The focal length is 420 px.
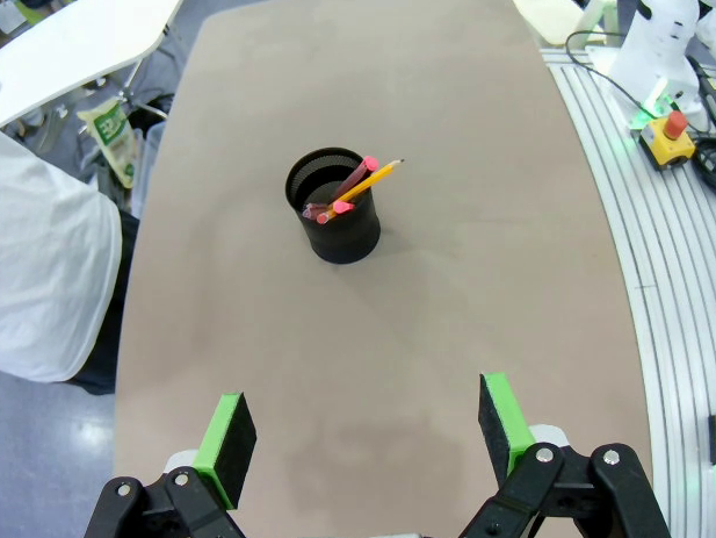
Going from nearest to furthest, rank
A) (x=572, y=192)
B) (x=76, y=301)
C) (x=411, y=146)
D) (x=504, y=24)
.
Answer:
(x=572, y=192) → (x=411, y=146) → (x=76, y=301) → (x=504, y=24)

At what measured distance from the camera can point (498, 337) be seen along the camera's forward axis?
409 millimetres

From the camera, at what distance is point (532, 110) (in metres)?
0.517

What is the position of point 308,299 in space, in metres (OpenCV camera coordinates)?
(-0.054, 0.033, 0.453)

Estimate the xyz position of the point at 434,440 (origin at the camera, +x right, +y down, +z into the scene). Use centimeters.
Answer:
(7.4, 16.5, 37.8)

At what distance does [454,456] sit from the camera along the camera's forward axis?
369 mm

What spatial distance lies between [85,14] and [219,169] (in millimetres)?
959

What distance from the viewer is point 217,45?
0.669m

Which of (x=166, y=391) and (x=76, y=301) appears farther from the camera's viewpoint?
(x=76, y=301)

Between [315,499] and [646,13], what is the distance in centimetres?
84.8

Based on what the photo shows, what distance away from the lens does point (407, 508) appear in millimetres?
355

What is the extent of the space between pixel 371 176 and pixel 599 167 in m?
0.482

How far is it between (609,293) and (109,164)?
1869 millimetres

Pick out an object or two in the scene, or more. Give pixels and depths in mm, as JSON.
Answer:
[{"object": "pen holder", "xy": [334, 205], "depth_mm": 357}, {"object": "emergency stop button", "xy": [670, 130], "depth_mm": 538}]

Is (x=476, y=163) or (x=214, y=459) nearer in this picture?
(x=214, y=459)

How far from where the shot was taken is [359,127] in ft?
1.767

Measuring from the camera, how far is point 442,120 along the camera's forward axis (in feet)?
1.728

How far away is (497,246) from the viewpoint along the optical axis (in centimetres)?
44.7
